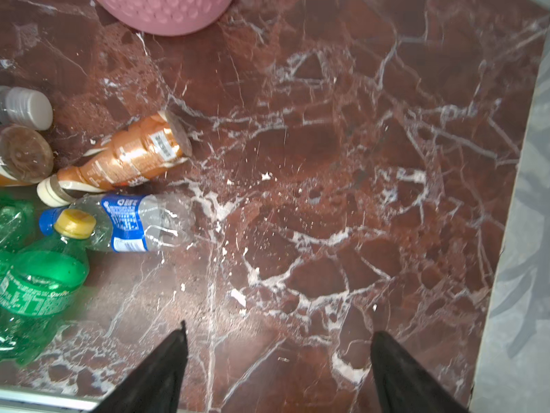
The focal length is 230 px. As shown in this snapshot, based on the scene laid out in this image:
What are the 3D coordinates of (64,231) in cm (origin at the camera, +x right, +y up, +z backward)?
(-20.7, -2.3, -22.9)

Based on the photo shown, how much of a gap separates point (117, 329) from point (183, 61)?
0.33 metres

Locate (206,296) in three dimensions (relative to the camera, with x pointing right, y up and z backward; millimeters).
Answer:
(-92, -111, -308)

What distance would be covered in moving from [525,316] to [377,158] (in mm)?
352

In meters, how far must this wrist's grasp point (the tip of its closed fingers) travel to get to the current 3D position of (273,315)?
0.24

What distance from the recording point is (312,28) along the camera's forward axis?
0.33 meters

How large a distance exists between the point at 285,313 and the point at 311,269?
0.07 metres

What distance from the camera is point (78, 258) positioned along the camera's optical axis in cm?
24.8

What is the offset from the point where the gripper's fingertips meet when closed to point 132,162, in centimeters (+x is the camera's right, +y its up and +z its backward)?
(-14.9, 9.4, -15.1)

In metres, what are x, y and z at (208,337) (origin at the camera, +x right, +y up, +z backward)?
(-0.089, -0.163, -0.308)

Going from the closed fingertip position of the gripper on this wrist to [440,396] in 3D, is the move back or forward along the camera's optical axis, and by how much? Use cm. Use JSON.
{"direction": "back", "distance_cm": 3.3}

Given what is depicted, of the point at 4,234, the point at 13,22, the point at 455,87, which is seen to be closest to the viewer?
the point at 4,234

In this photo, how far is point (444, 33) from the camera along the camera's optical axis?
0.36 meters

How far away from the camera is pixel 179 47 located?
0.30m

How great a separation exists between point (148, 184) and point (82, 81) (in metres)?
0.14

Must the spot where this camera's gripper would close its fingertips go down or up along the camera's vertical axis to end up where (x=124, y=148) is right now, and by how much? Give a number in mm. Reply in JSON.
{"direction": "up", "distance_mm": 107}

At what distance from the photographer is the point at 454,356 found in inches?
14.39

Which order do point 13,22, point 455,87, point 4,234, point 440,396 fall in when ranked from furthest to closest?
point 455,87 → point 13,22 → point 4,234 → point 440,396

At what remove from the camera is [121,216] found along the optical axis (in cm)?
24.8

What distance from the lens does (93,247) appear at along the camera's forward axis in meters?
0.27

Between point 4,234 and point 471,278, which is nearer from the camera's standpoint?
point 4,234

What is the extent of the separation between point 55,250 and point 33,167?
8.9cm

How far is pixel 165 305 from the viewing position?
0.30 m

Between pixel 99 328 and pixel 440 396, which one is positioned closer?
pixel 440 396

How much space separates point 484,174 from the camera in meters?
0.38

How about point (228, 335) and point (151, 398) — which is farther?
point (228, 335)

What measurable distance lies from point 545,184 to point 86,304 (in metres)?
0.72
